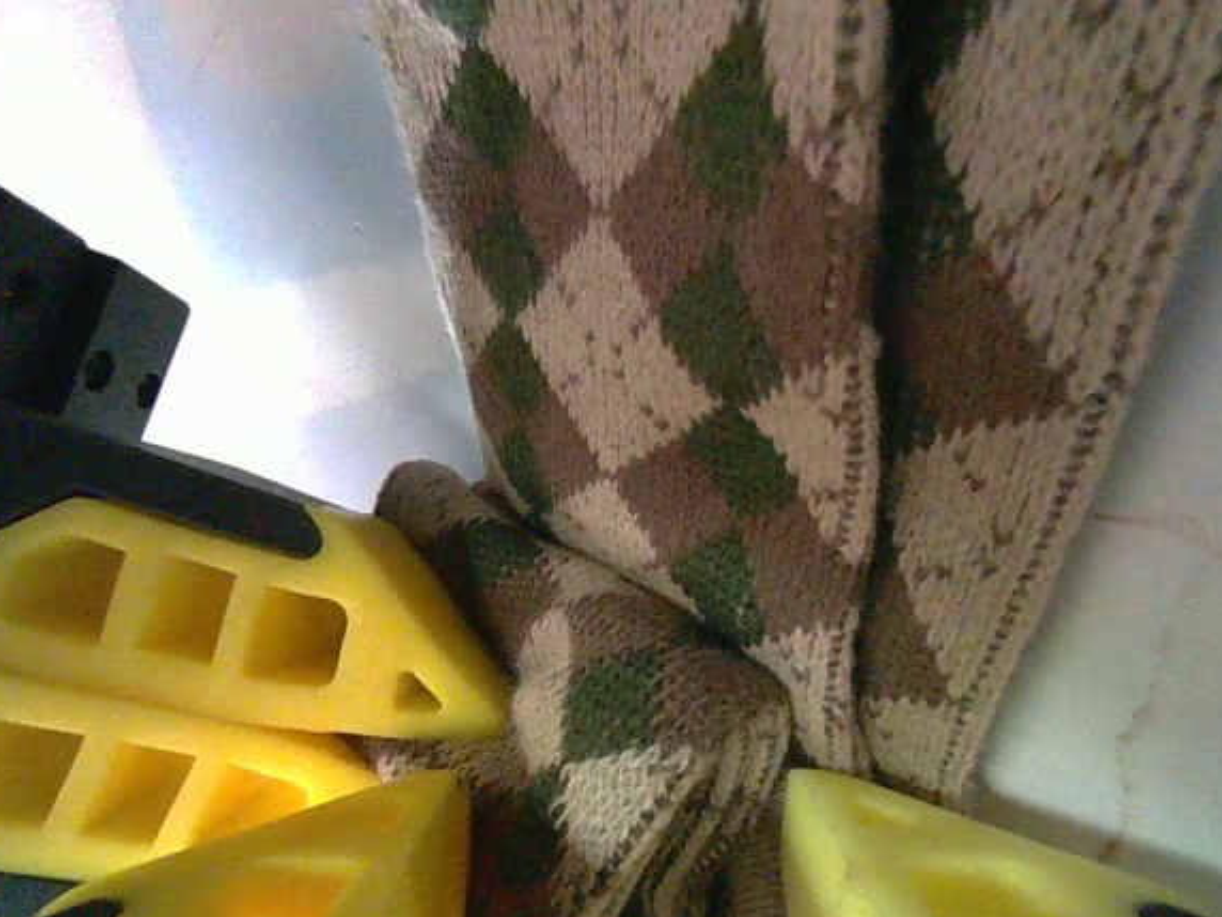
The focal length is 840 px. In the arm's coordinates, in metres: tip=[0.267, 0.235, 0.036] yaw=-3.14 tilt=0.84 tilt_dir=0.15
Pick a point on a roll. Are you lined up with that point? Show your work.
Roll: at (641, 708)
Spot straight below the gripper: (627, 813)
Error right in the picture ≈ 0.001 m
Error up in the picture ≈ 0.016 m
Picture right, in the arm's axes = (cos(yaw), sin(yaw)) = (cos(-3.14), sin(-3.14)) = (-1.000, -0.002)
Picture up, in the arm's axes = (-sin(yaw), cos(yaw)) = (0.002, -1.000)
Move = error right × picture right + error up × picture up = 0.001 × (-1.000, -0.002) + 0.016 × (0.002, -1.000) = (-0.001, -0.016) m
Goal = tip + move = (0.267, 0.235) + (-0.001, -0.016) = (0.266, 0.219) m
Length of the move = √((-0.001)² + (-0.016)²) = 0.016 m
Lined up (within 0.02 m)? 0.016 < 0.02, so yes
